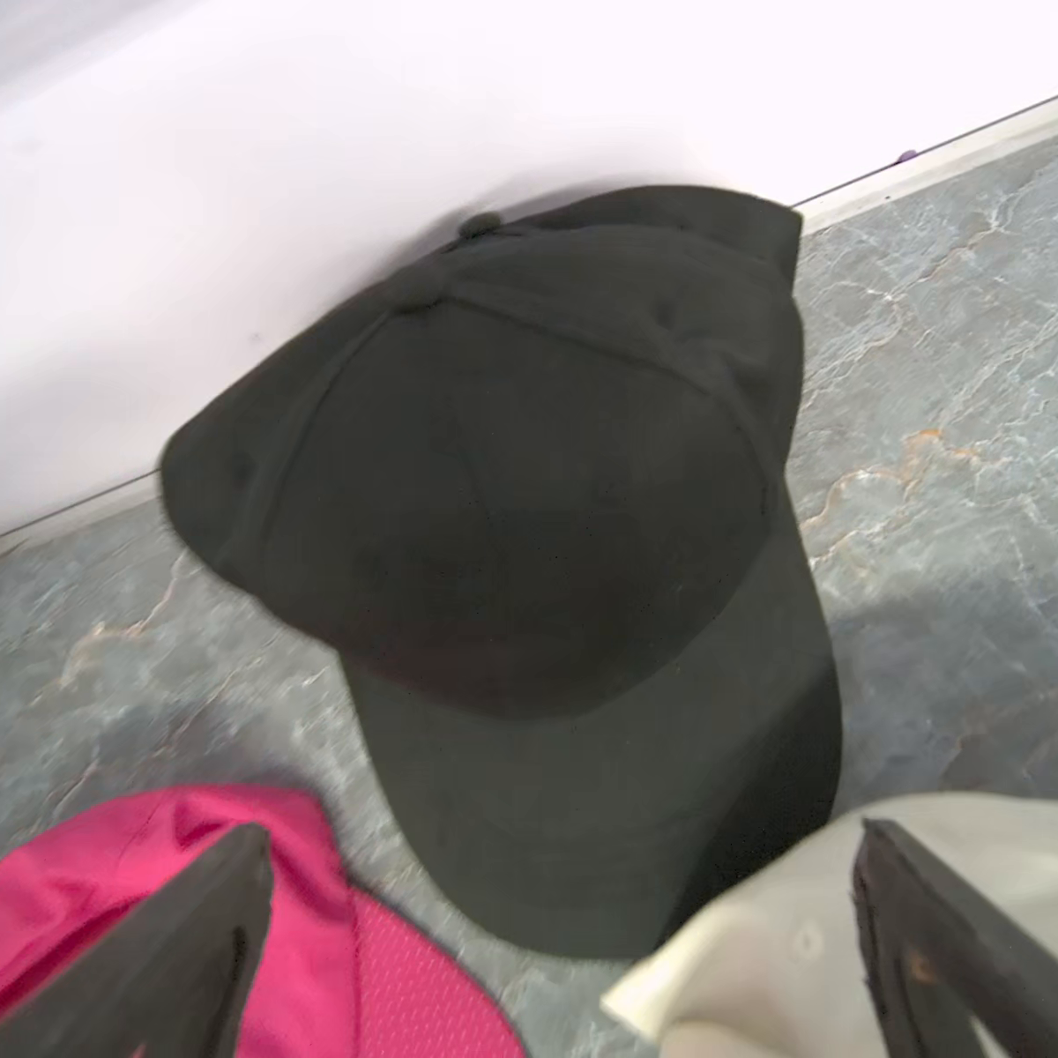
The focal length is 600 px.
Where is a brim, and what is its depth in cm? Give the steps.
Position in the image: (585, 824)
Endpoints: (404, 835), (838, 692)
Size in the image = sqrt((838 - 404)^2 + (835 - 692)^2) = 457 px
Real size: about 16.9 cm
Depth = focal length * real size / size in the image = 600 * 16.9 / 457 = 22.2 cm
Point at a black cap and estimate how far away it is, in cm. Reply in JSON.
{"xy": [486, 479], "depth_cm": 14.8}
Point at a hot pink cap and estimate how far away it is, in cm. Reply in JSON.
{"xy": [357, 986], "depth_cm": 23.4}
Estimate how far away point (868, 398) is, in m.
0.252
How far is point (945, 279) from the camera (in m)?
0.257
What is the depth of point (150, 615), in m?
0.316
